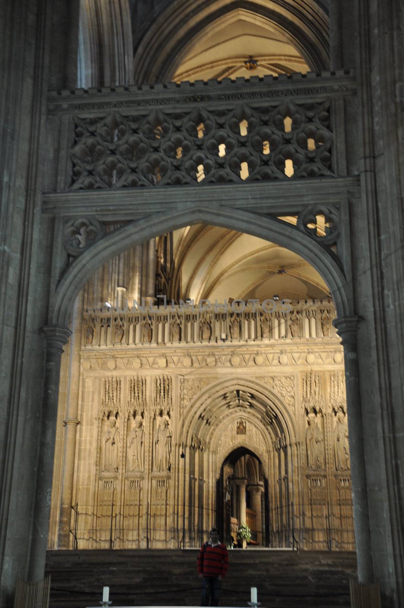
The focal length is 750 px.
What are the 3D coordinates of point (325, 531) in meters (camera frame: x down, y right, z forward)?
(4.89, 2.66, 16.12)

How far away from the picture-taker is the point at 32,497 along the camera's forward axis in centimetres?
930

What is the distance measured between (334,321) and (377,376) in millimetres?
1010

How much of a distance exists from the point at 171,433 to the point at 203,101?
28.3 ft

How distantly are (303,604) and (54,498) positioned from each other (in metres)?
7.61

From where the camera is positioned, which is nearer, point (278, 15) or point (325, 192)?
point (325, 192)

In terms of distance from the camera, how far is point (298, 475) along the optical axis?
16656 mm

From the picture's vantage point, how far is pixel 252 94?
10.8 metres

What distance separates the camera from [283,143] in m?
10.6

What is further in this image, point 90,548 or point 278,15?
point 278,15

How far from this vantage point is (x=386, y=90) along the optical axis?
32.2 ft

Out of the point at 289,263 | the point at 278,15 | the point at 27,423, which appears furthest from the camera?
the point at 289,263

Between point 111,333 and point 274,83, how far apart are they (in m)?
8.47

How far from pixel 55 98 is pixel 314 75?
3776 mm

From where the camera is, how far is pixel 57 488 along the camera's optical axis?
16453mm

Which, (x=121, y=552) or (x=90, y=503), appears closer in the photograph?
(x=121, y=552)

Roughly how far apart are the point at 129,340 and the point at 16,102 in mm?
8025

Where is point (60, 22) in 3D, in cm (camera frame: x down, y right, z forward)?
(-430, -217, 1145)

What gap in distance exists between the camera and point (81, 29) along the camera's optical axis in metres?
18.0

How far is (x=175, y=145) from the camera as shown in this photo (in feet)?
35.5

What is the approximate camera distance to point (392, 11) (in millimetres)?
10016

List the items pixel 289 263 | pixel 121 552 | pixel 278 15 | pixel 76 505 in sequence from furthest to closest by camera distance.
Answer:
pixel 289 263, pixel 278 15, pixel 76 505, pixel 121 552

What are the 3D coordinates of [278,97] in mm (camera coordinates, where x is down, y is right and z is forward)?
(-2960, 1100, 10742)
